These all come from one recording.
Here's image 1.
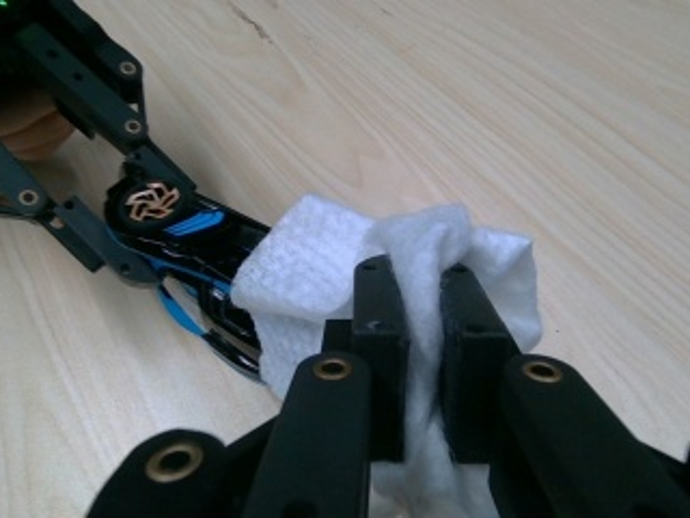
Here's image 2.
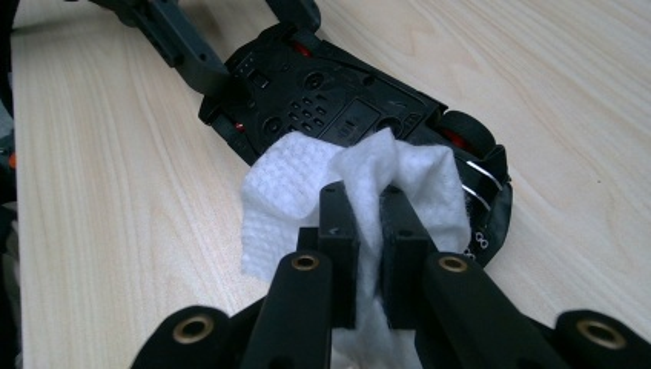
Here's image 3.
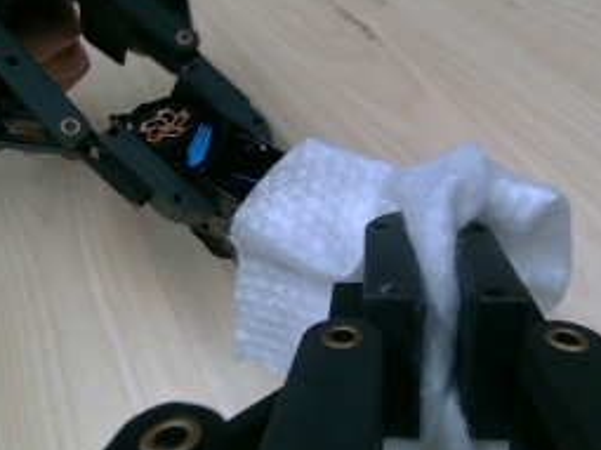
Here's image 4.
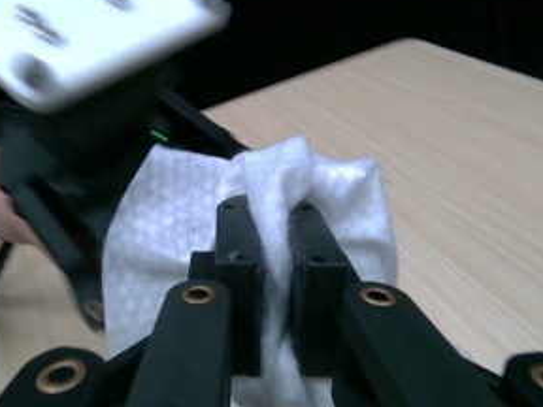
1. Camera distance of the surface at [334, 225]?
11.3 cm
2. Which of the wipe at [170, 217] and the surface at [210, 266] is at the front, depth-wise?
the surface at [210, 266]
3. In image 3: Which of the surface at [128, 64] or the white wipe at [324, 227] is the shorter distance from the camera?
the white wipe at [324, 227]
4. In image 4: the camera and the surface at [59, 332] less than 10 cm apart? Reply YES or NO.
NO
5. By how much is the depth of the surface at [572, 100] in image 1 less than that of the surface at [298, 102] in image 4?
23.6 cm
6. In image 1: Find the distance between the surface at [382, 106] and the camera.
26.7 cm
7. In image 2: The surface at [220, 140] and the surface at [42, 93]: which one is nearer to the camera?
the surface at [220, 140]
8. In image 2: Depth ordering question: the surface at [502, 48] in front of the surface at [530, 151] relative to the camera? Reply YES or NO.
NO
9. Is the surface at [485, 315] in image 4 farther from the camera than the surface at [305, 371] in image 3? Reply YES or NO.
YES
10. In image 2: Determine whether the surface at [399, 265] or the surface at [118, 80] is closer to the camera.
the surface at [399, 265]
